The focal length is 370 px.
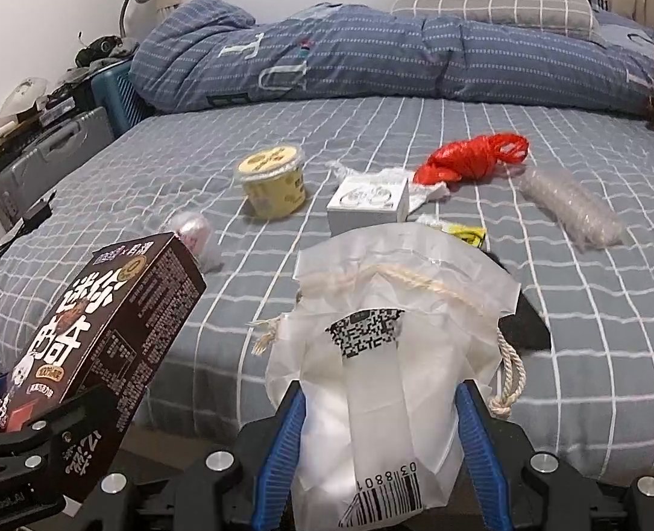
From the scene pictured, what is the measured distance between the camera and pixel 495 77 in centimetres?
75.8

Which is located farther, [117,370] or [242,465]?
[117,370]

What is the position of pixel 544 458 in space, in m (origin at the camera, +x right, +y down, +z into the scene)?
(0.047, 0.042, 0.063)

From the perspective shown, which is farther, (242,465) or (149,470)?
(149,470)

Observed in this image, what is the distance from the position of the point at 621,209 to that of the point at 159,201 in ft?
2.20

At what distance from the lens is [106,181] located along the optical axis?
2.350 feet

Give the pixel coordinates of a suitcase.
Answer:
(46, 161)

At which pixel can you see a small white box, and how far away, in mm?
(368, 201), 363 mm

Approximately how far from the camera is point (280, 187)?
0.42 m

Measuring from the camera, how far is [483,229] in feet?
1.15

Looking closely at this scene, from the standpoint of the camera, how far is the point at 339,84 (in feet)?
2.92

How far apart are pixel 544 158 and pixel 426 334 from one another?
538 mm

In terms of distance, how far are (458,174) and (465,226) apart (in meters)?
0.10

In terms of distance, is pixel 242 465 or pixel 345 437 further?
pixel 345 437

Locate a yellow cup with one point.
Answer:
(273,180)

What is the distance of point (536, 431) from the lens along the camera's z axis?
0.684 feet

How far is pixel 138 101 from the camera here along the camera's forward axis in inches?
45.24

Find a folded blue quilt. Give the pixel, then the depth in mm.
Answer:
(377, 58), 816 mm

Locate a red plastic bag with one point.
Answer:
(471, 158)

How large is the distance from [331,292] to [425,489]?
7.8 centimetres

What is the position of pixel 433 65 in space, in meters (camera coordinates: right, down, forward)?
(0.238, -0.495, 0.790)

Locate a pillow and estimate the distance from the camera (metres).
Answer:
(498,1), 0.794 metres

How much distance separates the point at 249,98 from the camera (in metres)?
1.01
